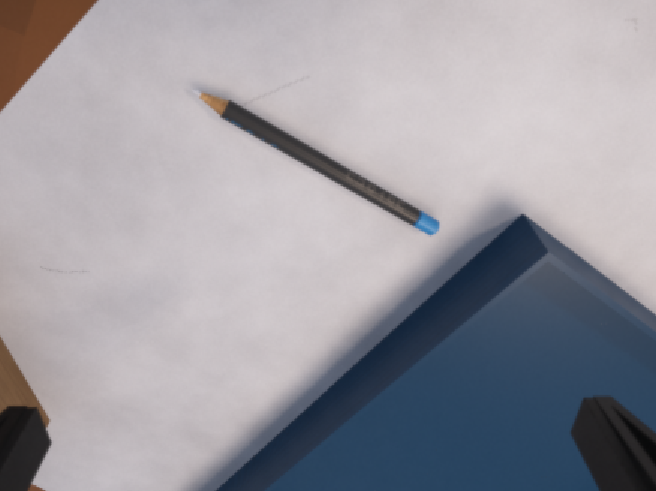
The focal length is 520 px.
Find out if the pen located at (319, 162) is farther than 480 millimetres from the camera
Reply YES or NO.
NO
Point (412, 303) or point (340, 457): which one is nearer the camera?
Point (412, 303) sits closer.
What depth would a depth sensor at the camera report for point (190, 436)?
I'd estimate 308 millimetres.
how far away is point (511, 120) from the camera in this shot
That's 202 millimetres.
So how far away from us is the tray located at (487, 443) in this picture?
I'd say 314 millimetres.
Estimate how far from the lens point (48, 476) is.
I'd estimate 327 millimetres.
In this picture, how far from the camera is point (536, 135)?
206 millimetres.
